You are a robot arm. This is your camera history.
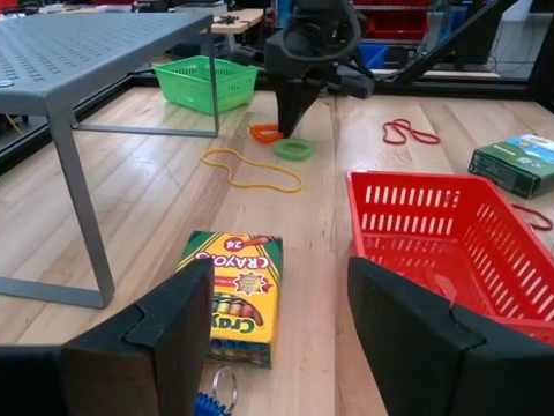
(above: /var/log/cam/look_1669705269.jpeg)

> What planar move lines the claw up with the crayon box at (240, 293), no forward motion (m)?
left by 0.016 m; down by 0.078 m
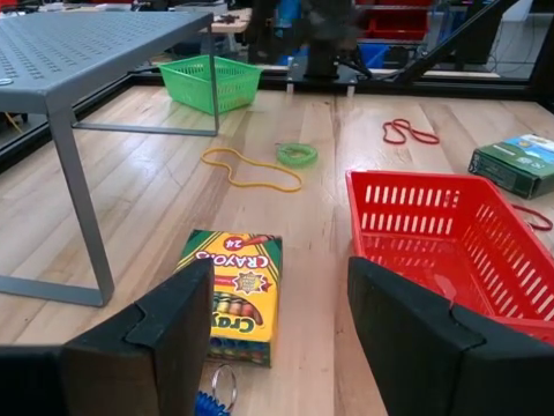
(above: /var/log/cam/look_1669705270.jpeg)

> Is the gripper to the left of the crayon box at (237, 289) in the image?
no
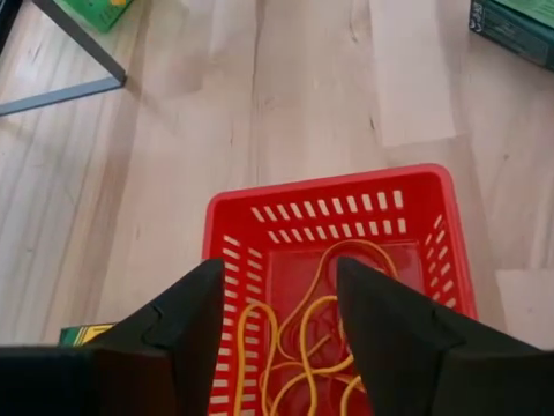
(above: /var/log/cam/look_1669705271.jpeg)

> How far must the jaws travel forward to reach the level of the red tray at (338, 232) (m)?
about 0.091 m
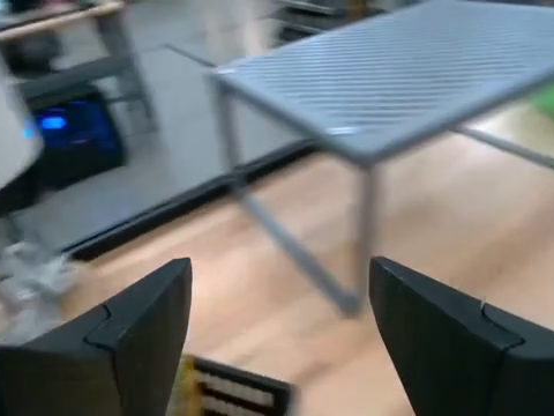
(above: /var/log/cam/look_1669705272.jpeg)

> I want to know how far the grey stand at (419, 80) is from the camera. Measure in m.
about 0.279 m
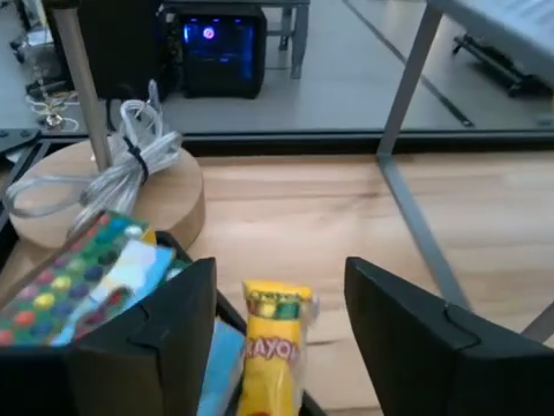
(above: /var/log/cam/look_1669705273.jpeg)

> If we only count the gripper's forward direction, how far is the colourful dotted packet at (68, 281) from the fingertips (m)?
about 0.018 m
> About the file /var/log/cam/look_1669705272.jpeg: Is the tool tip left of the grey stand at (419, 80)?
yes
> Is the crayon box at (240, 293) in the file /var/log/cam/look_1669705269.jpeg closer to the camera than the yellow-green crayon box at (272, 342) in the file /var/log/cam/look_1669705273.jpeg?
no
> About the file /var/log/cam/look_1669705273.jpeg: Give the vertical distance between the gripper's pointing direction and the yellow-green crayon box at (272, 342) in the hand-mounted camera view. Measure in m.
down by 0.034 m
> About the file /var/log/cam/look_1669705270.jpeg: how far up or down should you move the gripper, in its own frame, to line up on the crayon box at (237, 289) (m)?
down by 0.077 m
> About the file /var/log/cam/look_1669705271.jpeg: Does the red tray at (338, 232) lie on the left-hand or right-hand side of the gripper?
right
